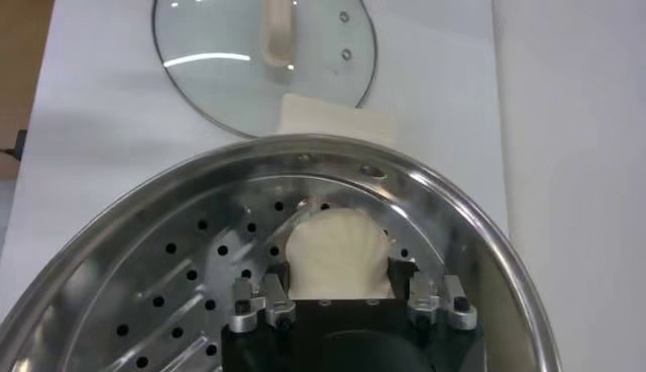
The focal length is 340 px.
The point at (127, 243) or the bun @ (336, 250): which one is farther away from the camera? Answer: the bun @ (336, 250)
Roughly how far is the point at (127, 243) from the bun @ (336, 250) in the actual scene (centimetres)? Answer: 12.5 centimetres
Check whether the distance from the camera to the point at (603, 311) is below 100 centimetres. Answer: yes
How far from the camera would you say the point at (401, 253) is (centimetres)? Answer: 26.5 centimetres
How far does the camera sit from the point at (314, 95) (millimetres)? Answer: 417 millimetres
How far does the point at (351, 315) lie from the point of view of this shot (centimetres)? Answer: 15.2 centimetres
